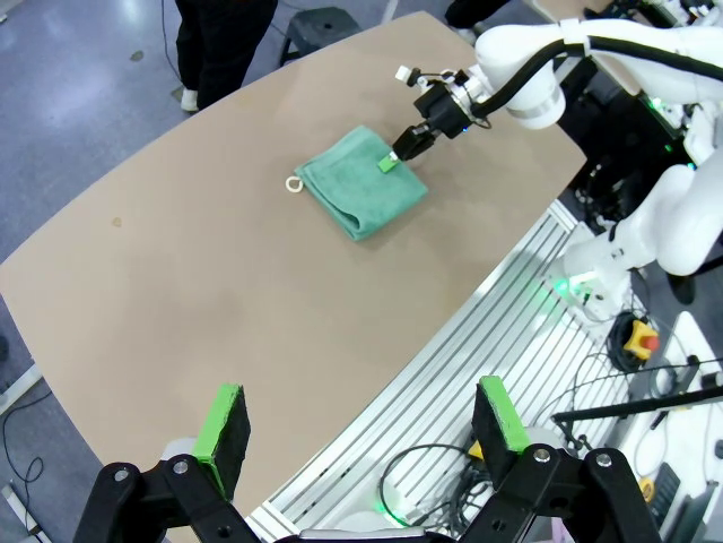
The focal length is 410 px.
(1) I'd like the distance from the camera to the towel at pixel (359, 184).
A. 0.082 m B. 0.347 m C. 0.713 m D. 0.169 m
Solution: C
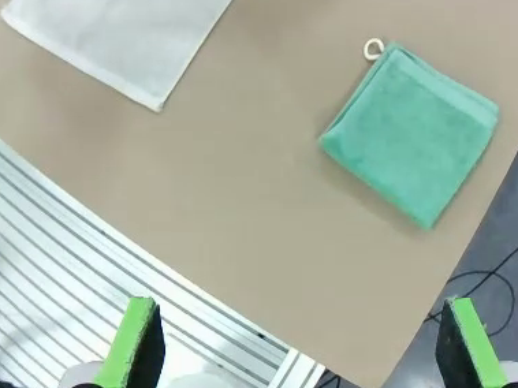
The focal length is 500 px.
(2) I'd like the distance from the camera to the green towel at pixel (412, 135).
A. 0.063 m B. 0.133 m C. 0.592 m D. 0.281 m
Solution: C
